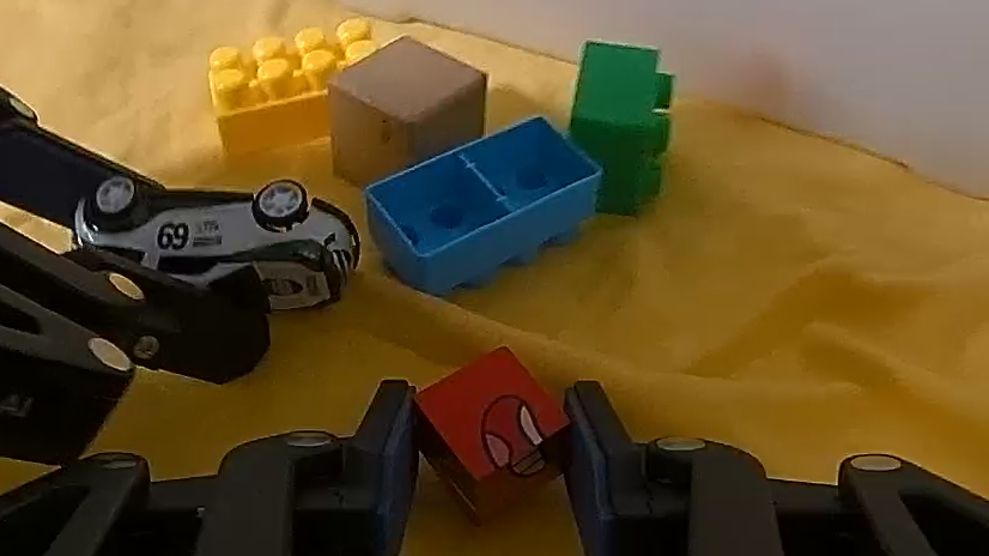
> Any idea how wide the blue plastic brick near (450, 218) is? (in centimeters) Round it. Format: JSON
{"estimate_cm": 3}
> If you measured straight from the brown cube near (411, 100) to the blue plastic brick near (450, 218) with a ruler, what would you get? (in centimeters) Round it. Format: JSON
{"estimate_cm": 3}
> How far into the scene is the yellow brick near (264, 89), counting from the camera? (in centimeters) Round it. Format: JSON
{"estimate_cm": 23}
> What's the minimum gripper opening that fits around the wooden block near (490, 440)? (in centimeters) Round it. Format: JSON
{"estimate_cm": 2}
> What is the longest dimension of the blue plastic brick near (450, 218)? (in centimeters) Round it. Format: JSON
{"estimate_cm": 5}
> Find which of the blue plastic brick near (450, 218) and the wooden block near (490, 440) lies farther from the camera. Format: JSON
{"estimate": "blue plastic brick"}
